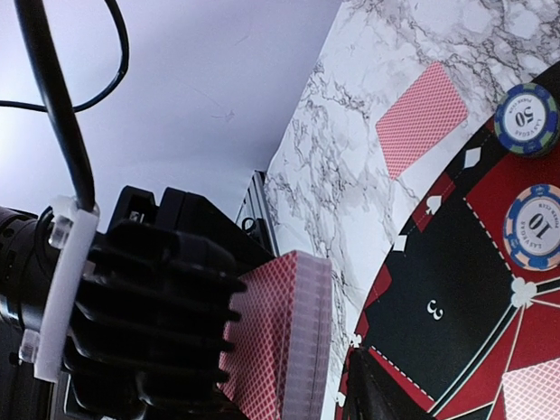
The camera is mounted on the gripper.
I'm checking: point (x=395, y=138) further than 10 centimetres from the camera? (yes/no)
yes
Is it the case that point (x=254, y=356) lies farther from the camera than point (x=256, y=266)? (yes/no)
no
Which object, point (x=173, y=256) or point (x=363, y=340), has more distance to the camera?
point (x=363, y=340)
please estimate depth for point (x=26, y=267)
9.8 centimetres
Depth of point (x=386, y=282) from the viewer?
23.0 centimetres
